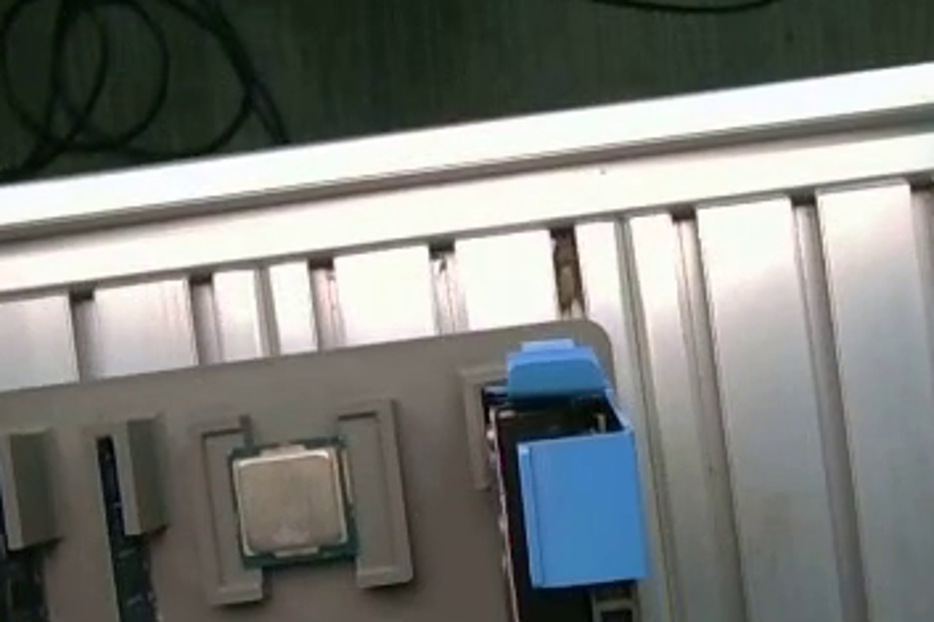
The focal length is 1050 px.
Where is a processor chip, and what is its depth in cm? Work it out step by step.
Location: (292, 485)
Opposite edges: (284, 444), (300, 560)
Size in the image = sqrt((300 - 284)^2 + (560 - 444)^2) = 117 px
True size ≈ 3.6 cm
Distance = focal length * true size / size in the image = 1050 * 3.6 / 117 = 32.3 cm
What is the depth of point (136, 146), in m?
1.186
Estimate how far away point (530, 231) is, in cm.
34.6
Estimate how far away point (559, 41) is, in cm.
117.6
